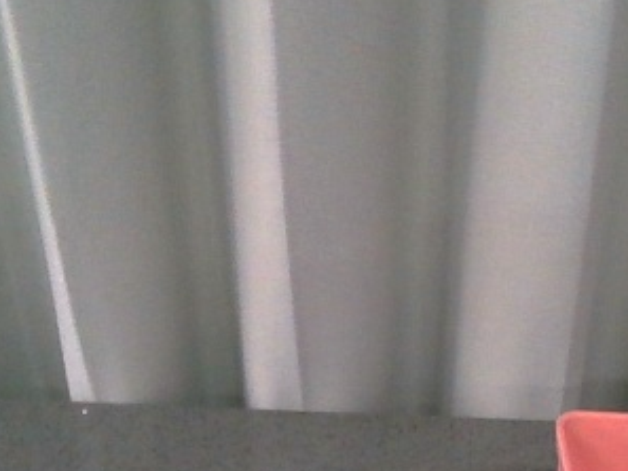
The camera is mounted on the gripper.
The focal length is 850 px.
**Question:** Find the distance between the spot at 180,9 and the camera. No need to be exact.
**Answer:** Approximately 57cm.

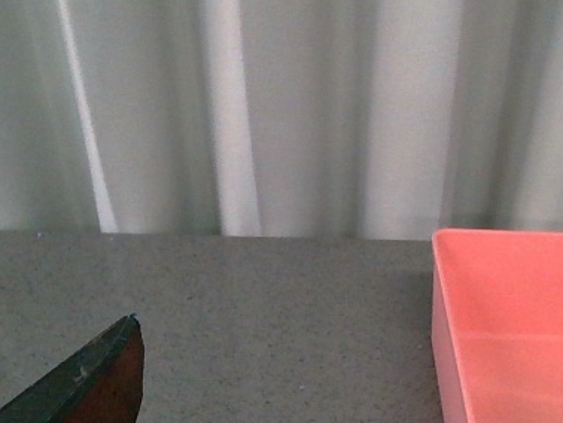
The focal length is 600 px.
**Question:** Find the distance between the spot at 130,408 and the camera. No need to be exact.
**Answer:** Approximately 10cm.

